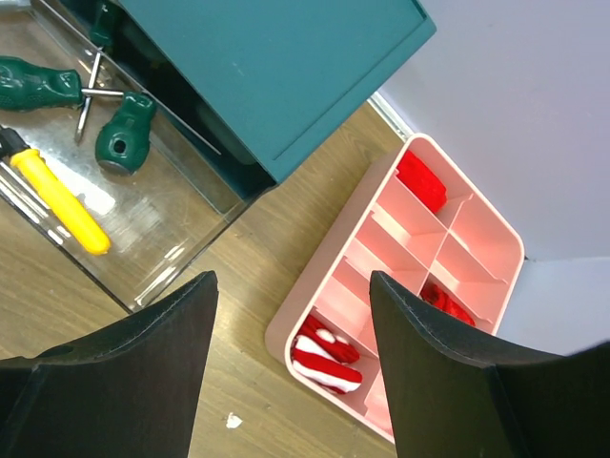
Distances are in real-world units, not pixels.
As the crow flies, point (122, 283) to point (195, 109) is 6.9 in.
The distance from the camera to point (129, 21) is 11.0 in.
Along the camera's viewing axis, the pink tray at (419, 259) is 18.2 in out.
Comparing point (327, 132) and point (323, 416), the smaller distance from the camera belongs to point (327, 132).
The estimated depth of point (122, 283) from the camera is 13.8 in.
